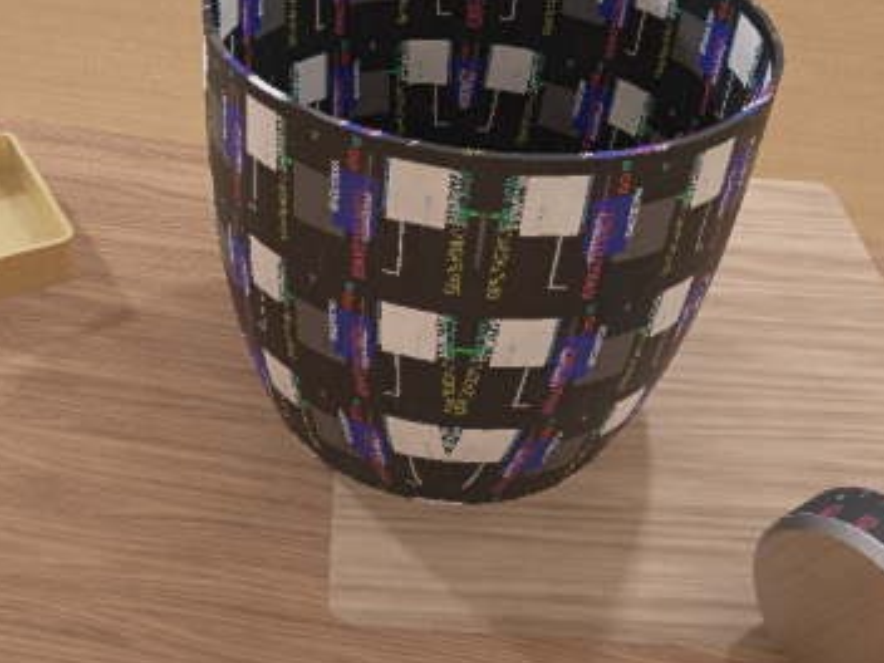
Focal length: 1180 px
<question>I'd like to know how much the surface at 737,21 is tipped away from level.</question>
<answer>90 degrees.</answer>
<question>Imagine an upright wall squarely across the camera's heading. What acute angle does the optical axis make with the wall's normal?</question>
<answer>40 degrees.</answer>
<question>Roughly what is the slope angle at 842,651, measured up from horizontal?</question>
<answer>90 degrees.</answer>
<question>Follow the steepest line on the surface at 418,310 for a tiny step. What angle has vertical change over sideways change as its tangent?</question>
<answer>87 degrees.</answer>
